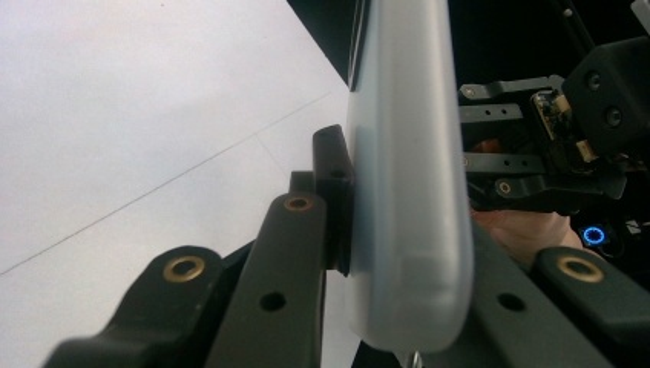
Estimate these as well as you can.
> Is the distance from the camera to pixel (623,135) smaller than the distance from the camera to pixel (255,312)? (yes/no)
no
> How far into the scene is pixel (474,157), counting from the camera? Answer in a sentence.
The camera depth at pixel (474,157) is 17.1 cm.
> Based on this photo, what's the distance between pixel (623,135) and pixel (255,312)? Answer in a sentence.
In the real scene, pixel (623,135) and pixel (255,312) are separated by 18.2 cm, point to point.
> Going by depth from the camera, is pixel (250,89) the nearer one relative to pixel (226,220)? (yes/no)
no
> What's the depth to pixel (55,132)? Answer in a sentence.
Pixel (55,132) has a depth from the camera of 19.0 cm.
